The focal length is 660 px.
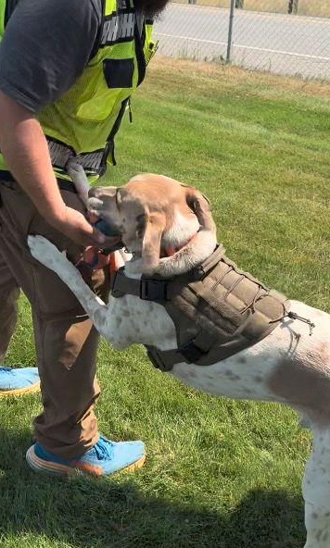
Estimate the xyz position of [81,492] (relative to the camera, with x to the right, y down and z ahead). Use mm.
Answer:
(-391, 1023, 3178)

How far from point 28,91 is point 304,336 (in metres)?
1.39

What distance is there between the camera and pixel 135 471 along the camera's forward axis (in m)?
3.32

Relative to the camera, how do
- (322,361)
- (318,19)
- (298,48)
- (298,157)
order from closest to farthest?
1. (322,361)
2. (298,157)
3. (298,48)
4. (318,19)

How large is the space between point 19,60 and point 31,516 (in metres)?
1.96

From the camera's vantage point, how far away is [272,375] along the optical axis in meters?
2.63

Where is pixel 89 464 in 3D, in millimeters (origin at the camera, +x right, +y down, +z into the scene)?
(-362, 915, 3263)

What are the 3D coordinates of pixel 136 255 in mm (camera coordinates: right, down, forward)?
(-116, -79, 2735)

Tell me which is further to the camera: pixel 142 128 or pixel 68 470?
pixel 142 128

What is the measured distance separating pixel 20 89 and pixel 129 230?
0.74 m

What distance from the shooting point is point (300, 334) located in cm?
263

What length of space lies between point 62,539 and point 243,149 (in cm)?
610

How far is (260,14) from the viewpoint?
24417 millimetres

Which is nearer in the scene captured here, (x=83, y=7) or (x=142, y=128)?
(x=83, y=7)

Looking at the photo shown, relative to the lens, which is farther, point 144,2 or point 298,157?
point 298,157

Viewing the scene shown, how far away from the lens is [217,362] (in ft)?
8.84

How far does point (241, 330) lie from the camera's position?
2.62 m

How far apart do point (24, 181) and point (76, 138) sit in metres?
0.40

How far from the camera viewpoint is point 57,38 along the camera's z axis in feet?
7.08

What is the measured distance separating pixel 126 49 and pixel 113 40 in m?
0.10

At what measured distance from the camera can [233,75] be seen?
40.7 ft

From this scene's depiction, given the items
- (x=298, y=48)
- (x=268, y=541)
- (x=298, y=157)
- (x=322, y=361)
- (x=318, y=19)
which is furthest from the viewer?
(x=318, y=19)

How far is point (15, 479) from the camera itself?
10.5ft
